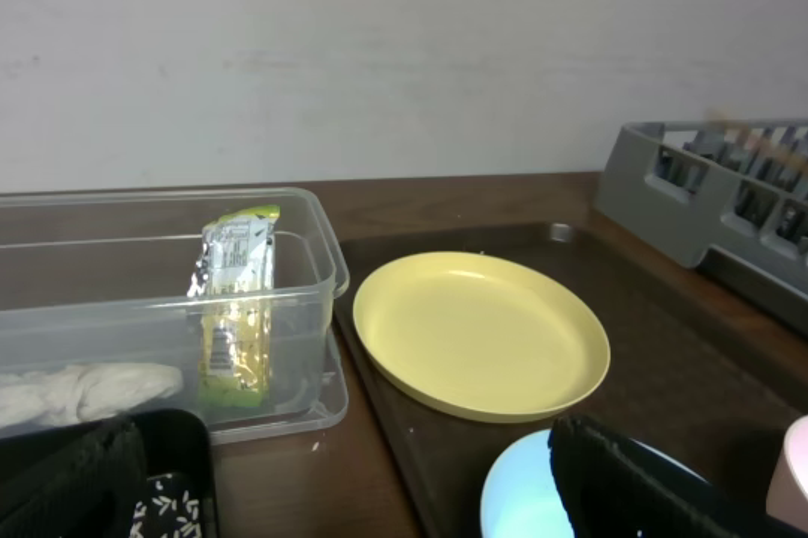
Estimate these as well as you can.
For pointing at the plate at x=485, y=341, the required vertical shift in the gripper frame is down.
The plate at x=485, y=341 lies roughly 290 mm from the fingertips.
